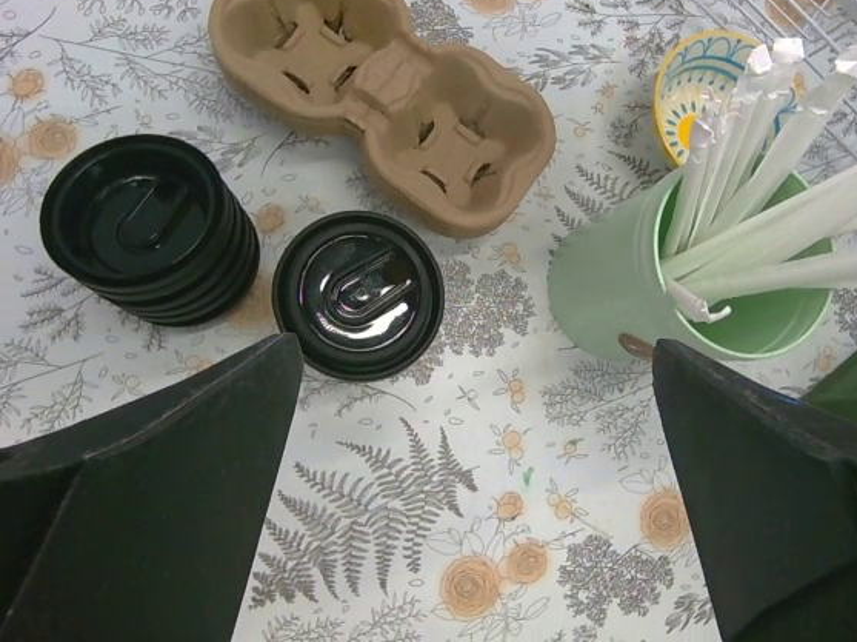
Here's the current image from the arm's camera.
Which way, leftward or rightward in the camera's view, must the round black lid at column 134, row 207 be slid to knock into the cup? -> Rightward
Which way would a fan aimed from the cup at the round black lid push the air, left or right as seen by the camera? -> Left
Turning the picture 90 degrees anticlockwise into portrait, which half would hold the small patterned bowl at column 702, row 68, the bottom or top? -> Top
